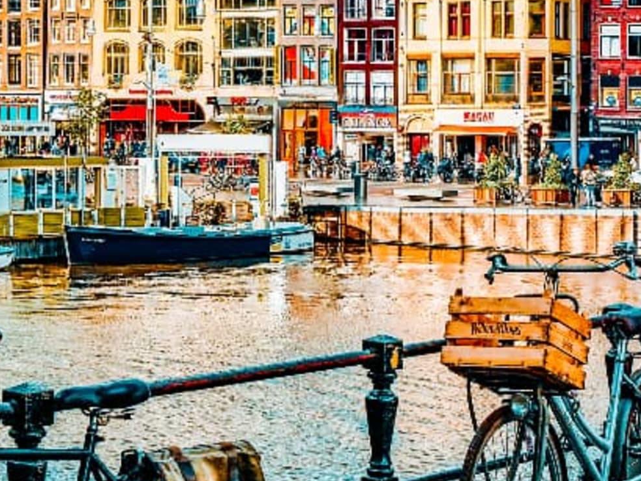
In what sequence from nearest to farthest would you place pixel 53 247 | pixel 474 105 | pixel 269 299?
pixel 269 299 < pixel 53 247 < pixel 474 105

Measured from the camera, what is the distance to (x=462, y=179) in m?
70.7

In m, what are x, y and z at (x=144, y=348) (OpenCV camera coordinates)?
(-3.28, 2.01, 31.05)

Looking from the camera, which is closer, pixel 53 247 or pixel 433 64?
pixel 53 247

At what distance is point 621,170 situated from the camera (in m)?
53.8

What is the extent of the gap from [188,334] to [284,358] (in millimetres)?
3553

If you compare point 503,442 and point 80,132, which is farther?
point 80,132

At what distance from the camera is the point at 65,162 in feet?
169

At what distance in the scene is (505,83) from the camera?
77.1 meters

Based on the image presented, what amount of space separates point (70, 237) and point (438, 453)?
29267 mm

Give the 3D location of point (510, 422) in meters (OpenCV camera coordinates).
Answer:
(0.76, 0.73, 6.72)

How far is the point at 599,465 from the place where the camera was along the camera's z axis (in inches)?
291

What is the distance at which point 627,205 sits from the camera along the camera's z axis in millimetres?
52508

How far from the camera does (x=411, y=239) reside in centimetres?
5439

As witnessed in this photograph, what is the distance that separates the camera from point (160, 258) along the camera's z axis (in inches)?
1891

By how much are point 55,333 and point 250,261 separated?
1678cm

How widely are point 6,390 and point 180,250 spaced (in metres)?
43.2

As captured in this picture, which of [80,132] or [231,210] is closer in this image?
[231,210]

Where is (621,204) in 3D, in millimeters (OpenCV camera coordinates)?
(9500, -1135, 52693)

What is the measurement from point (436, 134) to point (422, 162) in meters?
5.17

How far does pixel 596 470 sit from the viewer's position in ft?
23.8

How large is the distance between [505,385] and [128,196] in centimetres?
5454

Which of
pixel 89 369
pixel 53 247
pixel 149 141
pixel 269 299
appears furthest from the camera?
pixel 149 141
